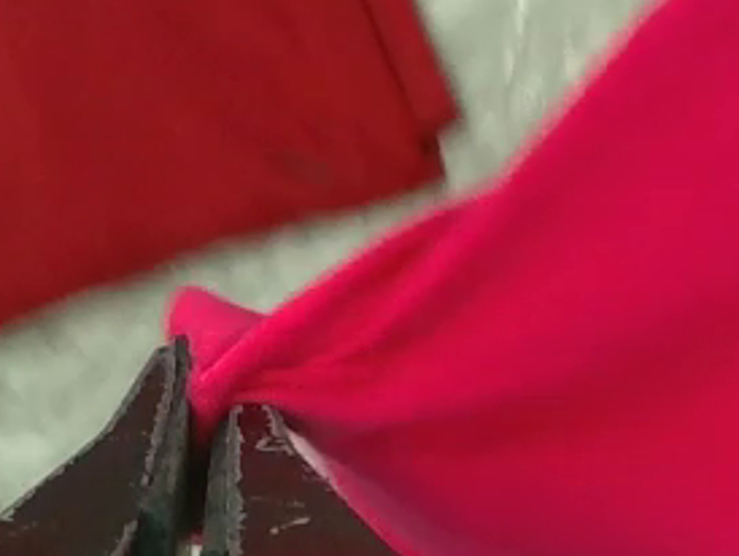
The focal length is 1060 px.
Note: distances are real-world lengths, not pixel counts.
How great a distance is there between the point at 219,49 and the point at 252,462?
0.743 feet

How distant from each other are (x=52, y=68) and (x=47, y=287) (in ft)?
0.232

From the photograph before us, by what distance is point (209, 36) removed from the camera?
0.310m

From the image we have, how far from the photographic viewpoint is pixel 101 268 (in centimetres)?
30.6

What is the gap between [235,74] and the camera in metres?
0.305

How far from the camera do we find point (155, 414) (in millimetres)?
116

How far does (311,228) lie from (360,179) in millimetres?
24

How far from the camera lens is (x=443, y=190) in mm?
300

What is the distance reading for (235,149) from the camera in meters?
0.300

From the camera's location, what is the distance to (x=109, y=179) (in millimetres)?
308

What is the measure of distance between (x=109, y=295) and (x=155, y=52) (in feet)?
0.249

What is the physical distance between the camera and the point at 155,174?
305 millimetres

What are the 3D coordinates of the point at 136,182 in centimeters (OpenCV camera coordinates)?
(-6.9, -2.8, 30.6)

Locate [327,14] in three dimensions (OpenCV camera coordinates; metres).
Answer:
(-0.012, -0.076, 0.303)

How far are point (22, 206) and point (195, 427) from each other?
0.221 metres

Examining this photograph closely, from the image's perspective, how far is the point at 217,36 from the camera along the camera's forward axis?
0.310 m

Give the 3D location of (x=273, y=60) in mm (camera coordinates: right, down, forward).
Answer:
(-28, -63, 303)
